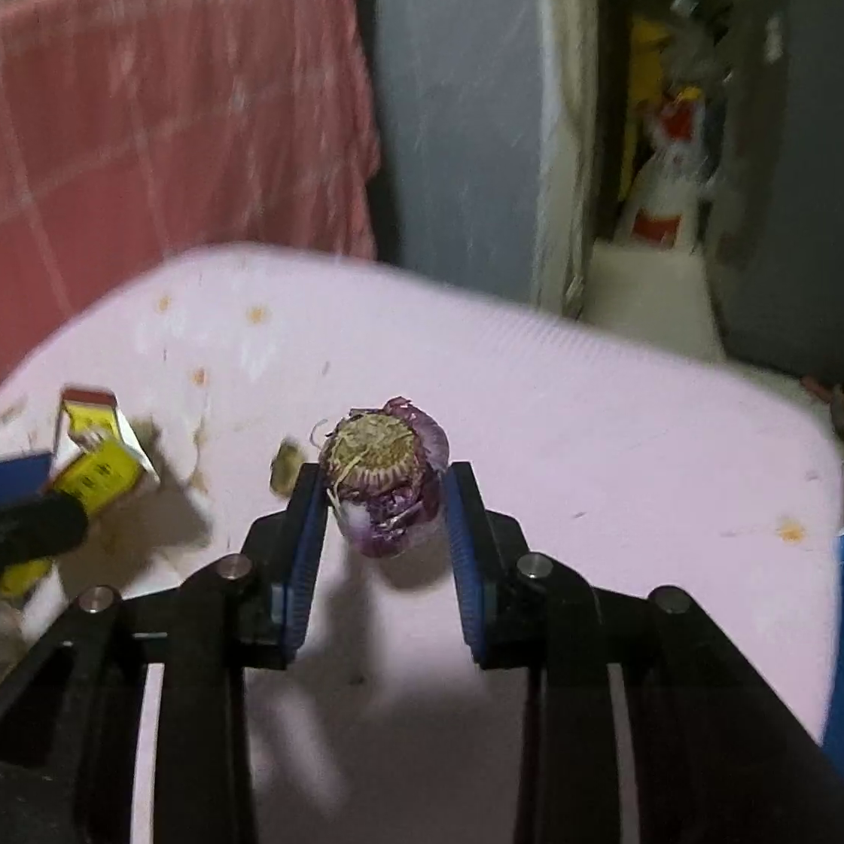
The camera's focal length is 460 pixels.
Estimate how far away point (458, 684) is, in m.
0.105
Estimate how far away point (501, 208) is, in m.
0.573
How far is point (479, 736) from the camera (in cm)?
9.1
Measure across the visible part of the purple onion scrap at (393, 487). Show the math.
Actual span: about 3.7 cm
Edges: (372, 409), (410, 546)
Apparent span = sqrt((410 - 372)^2 + (546 - 409)^2) = 142 px
